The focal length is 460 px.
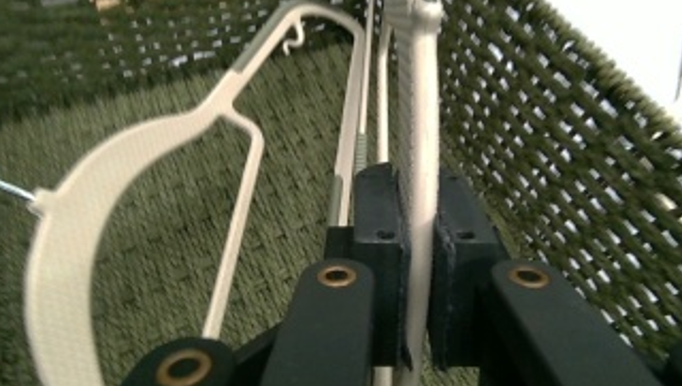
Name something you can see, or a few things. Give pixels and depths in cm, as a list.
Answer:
- basket wall [565, 135]: 20.4 cm

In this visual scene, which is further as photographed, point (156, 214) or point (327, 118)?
point (327, 118)

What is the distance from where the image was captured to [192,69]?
0.301 metres

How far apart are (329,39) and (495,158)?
0.150 metres

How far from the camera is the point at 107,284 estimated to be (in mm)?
228

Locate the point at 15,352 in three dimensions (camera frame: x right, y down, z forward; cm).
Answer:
(-14.1, 6.9, 20.7)

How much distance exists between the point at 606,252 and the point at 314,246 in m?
0.142

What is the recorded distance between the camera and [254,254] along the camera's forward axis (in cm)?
24.3

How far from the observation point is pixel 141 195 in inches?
10.03

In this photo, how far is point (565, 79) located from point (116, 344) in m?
0.232

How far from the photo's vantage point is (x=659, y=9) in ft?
1.365

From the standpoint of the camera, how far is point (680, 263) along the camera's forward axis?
17.5 cm

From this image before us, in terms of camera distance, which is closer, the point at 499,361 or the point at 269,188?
the point at 499,361

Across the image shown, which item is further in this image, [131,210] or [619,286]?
[131,210]

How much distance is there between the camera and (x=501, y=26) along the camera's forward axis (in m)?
0.217

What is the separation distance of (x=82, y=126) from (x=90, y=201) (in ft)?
0.427

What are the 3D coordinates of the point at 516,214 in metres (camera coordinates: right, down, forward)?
(0.099, 0.012, 0.257)

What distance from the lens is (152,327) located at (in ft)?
0.722
